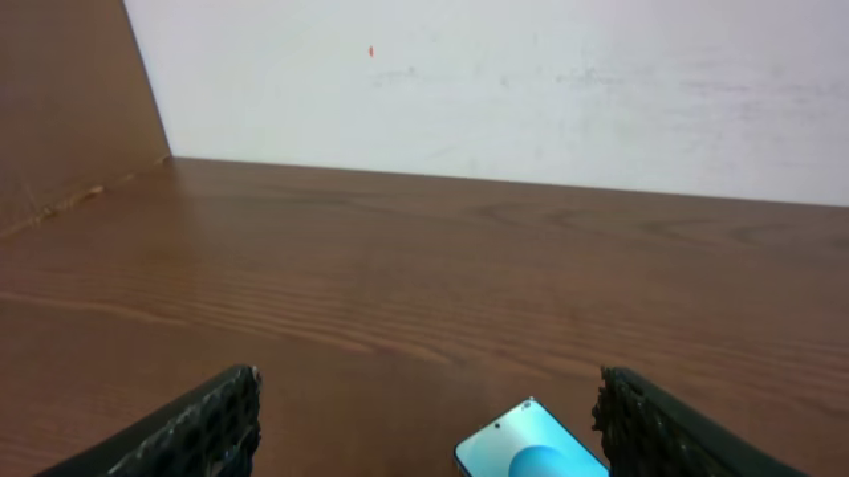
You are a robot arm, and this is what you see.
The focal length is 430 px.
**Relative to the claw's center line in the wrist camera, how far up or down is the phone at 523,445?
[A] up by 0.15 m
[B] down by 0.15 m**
B

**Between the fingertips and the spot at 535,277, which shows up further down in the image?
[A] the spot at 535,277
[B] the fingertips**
B

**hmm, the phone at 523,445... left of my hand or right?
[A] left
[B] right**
B

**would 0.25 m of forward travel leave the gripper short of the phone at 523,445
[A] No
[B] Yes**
A

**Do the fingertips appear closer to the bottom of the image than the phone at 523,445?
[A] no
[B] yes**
A

